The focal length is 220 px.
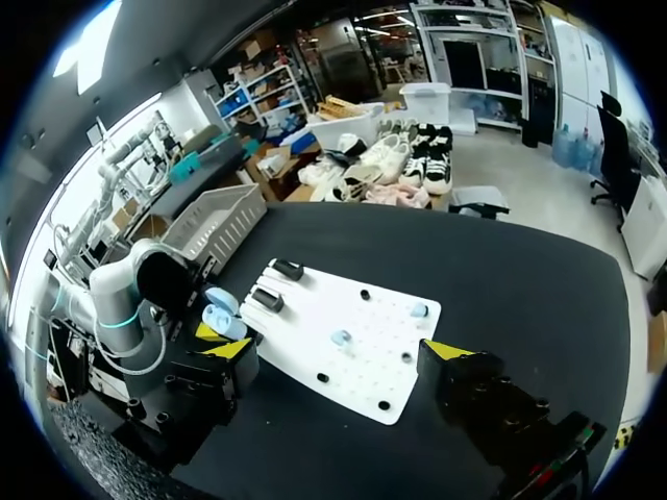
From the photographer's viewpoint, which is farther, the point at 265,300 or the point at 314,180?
the point at 314,180

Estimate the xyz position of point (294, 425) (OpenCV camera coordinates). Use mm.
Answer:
(-54, 204, 214)

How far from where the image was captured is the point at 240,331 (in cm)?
20.3

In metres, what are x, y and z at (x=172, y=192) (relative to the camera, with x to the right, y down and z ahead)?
(-1.560, -0.654, 1.563)

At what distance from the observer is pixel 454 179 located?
1.56m

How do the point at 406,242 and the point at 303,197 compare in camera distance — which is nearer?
the point at 406,242

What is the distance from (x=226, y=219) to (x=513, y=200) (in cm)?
180.1

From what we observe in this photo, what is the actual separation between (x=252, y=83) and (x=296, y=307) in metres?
4.20

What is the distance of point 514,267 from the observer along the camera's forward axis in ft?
0.80

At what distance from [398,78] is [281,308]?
5.09 metres

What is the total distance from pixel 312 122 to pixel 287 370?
1.31 meters

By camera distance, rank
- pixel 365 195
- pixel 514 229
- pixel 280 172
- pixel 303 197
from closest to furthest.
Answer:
pixel 514 229, pixel 365 195, pixel 303 197, pixel 280 172

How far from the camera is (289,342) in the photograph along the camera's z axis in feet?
0.93

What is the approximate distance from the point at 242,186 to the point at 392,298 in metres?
0.48

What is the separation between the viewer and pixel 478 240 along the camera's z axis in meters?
0.29

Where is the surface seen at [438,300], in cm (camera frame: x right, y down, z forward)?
(12.9, 5.0, 26.1)

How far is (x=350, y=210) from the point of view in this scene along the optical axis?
0.43 meters

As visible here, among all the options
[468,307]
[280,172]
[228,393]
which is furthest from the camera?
[280,172]

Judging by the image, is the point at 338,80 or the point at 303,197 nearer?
the point at 303,197

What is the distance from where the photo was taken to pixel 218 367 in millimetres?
67

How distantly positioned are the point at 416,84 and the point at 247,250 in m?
1.50

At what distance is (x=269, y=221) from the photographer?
0.51 meters

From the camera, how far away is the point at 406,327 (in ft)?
0.81
